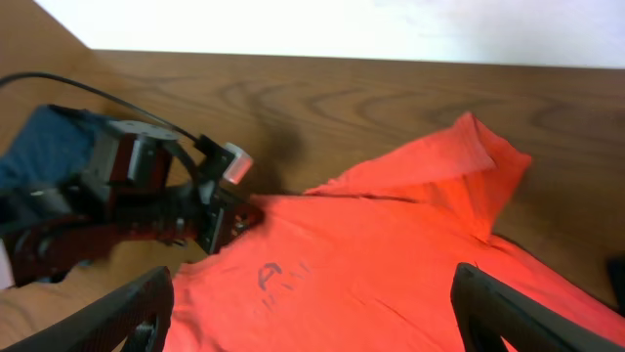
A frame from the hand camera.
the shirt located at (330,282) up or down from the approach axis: down
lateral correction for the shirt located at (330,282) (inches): 1.0 right
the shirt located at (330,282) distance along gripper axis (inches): 9.6
